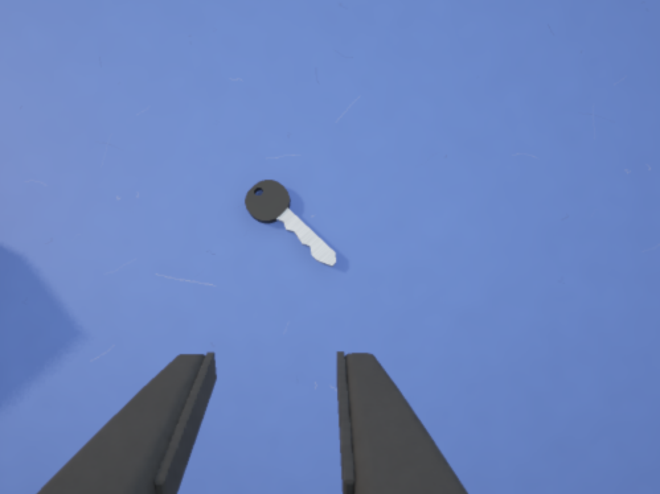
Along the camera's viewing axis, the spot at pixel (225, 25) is 10 inches out.
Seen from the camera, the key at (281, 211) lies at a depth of 8 inches.
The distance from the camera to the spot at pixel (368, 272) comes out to 8 inches.
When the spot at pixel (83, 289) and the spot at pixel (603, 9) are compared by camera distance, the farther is the spot at pixel (603, 9).
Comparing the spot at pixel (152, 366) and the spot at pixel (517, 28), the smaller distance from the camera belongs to the spot at pixel (152, 366).
